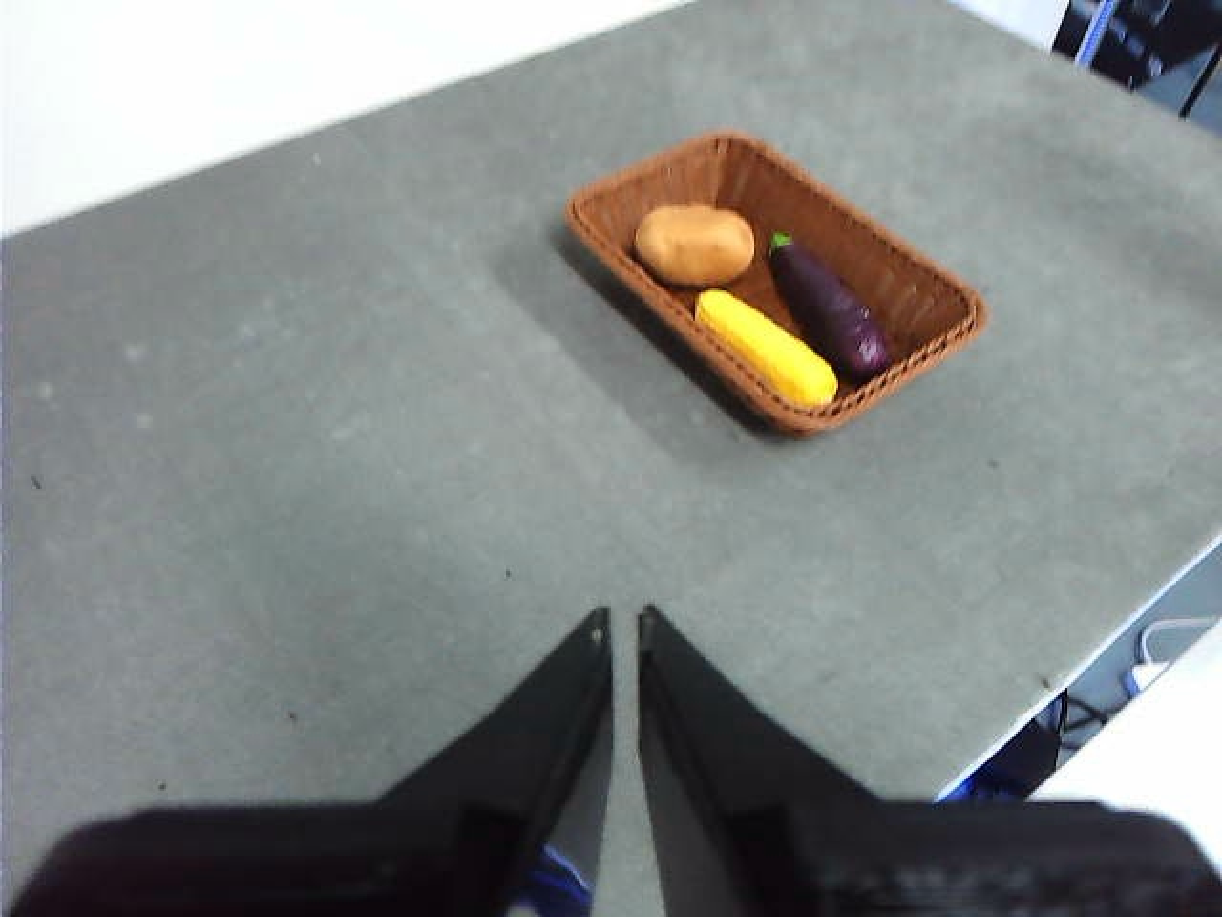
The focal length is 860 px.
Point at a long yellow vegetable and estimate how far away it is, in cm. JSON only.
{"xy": [762, 344], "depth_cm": 59.6}
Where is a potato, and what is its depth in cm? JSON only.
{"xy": [692, 243], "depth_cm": 67.0}
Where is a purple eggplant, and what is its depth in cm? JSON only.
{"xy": [829, 310], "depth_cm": 64.7}
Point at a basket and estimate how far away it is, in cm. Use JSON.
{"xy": [892, 377], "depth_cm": 57.6}
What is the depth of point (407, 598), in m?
0.537
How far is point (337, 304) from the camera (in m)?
0.685
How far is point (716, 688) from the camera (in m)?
0.101
